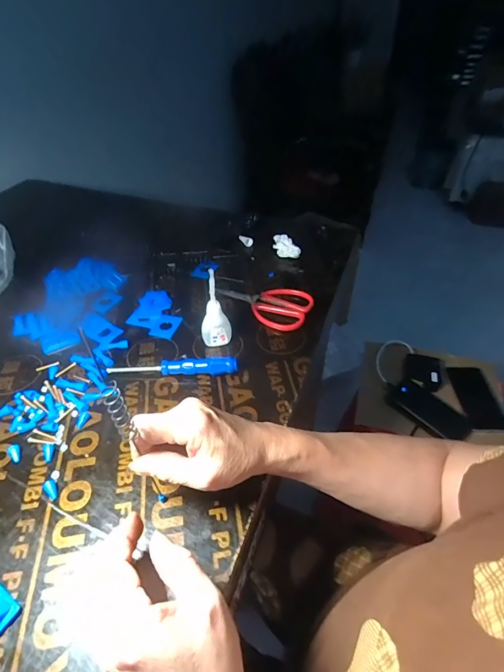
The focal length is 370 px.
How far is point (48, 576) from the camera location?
287mm

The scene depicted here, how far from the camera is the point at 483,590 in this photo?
215 millimetres

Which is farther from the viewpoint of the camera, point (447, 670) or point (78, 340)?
point (78, 340)

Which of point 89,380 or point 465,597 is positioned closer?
point 465,597

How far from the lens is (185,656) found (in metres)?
0.200

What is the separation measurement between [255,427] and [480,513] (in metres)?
0.182

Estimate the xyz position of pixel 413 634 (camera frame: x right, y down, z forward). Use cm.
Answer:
(10.3, 19.1, 23.4)

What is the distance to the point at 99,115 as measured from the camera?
0.806m

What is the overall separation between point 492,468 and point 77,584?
34.0 cm

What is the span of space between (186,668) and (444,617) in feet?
0.508

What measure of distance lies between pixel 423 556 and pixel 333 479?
0.087m

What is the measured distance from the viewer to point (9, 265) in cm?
54.0

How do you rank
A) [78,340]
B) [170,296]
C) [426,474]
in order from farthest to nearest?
[170,296]
[78,340]
[426,474]

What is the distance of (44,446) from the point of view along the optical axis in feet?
1.202

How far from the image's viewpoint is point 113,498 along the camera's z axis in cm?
33.1

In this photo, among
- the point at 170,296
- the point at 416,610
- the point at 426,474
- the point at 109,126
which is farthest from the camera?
the point at 109,126

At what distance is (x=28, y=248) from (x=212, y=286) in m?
0.552

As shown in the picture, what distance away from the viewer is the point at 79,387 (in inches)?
16.46

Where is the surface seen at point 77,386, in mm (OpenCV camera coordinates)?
(-199, 58, 419)

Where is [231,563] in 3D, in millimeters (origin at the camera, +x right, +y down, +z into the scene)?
(-16, 181, 291)

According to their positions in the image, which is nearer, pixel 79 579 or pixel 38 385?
pixel 79 579

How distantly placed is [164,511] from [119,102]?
2.624ft

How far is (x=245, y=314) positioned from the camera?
509 mm
